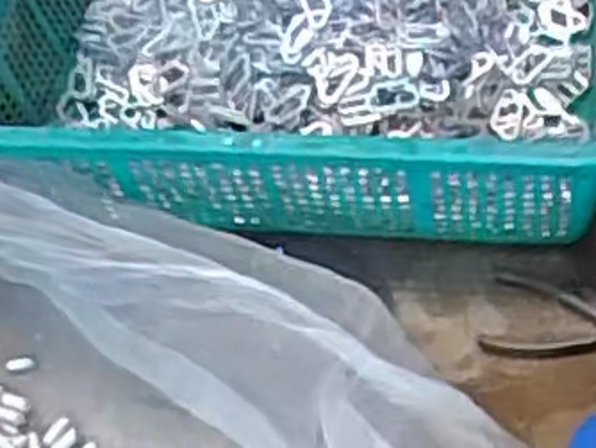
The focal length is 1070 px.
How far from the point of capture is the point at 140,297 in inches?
24.75

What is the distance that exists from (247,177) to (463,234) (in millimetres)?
155

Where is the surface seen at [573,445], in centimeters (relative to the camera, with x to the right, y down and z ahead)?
(15.9, 12.7, 61.9)

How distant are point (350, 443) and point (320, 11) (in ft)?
1.012

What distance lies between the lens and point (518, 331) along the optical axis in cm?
68.2

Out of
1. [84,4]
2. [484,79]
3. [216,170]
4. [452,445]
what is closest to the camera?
[452,445]

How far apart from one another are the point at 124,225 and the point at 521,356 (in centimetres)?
26.2

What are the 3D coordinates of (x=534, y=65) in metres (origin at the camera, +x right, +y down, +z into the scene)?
(0.176, -0.118, 0.789)

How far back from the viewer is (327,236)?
0.750m

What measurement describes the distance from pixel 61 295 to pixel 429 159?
230 millimetres

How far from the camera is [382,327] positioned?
65.2 centimetres

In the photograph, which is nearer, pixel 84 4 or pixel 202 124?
pixel 202 124

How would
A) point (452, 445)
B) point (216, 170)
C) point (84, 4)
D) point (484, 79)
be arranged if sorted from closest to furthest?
point (452, 445) < point (216, 170) < point (484, 79) < point (84, 4)

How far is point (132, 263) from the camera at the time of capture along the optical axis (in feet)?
2.051

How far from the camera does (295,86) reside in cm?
75.5

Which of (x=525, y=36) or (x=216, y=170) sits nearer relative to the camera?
(x=216, y=170)

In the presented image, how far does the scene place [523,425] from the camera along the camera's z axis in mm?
656

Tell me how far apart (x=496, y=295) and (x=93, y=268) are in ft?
0.849

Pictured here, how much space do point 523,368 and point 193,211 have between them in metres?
0.243

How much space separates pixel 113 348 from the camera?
25.35 inches

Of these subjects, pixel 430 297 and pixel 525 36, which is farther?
pixel 525 36

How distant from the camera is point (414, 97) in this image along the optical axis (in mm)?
734

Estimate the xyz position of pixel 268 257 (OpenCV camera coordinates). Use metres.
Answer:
(-0.018, 0.020, 0.656)
